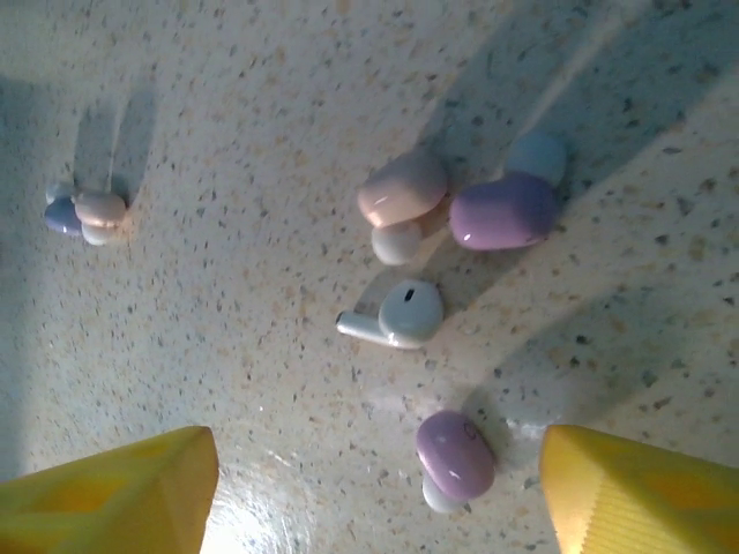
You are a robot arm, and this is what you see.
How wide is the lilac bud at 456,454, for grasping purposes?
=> About 1.7 cm
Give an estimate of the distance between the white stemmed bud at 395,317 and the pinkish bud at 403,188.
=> About 3.0 cm
